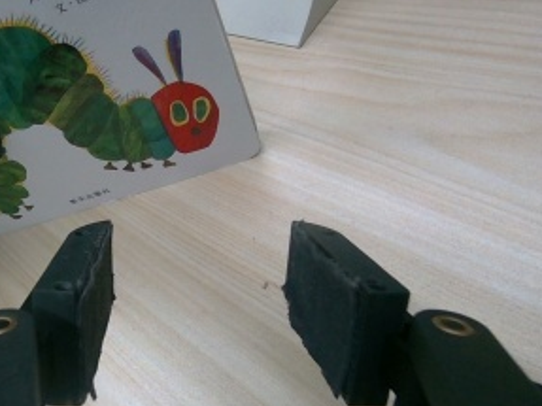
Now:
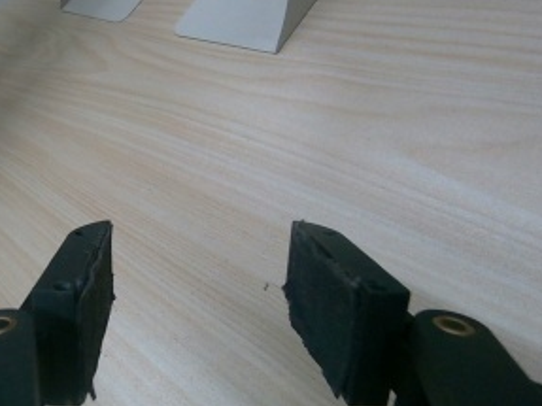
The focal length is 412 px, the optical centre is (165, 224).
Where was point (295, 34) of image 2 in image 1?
[318, 30]
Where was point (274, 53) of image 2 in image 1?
[298, 48]
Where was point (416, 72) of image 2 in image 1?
[436, 67]
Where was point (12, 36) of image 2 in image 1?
hidden
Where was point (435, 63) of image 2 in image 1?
[454, 59]
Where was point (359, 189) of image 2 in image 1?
[382, 174]
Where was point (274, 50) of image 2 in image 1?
[298, 44]
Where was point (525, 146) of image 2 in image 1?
[541, 136]
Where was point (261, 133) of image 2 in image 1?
[286, 121]
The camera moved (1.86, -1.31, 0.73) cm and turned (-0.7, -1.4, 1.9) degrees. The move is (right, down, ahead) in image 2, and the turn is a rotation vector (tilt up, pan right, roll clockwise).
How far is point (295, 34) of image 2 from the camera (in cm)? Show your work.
Same point in image 1: (318, 30)
Lens distortion: small
With the camera's turn undone = (318, 30) rotated by (0.7, 1.4, -1.9) degrees = (324, 17)
Disparity in x = 324 − 295 = 29 px
Pixels from centre = 324 − 165 = 159 px
Depth = (focal length × move right − pixels from centre × move ahead) ÷ disparity = (412 × 1.86 − 159 × 0.73) ÷ 29 = (766.32 − 116.07) ÷ 29 = 650.25 ÷ 29 = 22.4 cm
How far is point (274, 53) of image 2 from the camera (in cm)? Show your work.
Same point in image 1: (298, 48)
Lens distortion: small
With the camera's turn undone = (298, 48) rotated by (0.7, 1.4, -1.9) degrees = (304, 36)
Disparity in x = 304 − 274 = 30 px
Pixels from centre = 304 − 165 = 139 px
Depth = (focal length × move right − pixels from centre × move ahead) ÷ disparity = (412 × 1.86 − 139 × 0.73) ÷ 30 = (766.32 − 101.47) ÷ 30 = 664.85 ÷ 30 = 22.2 cm
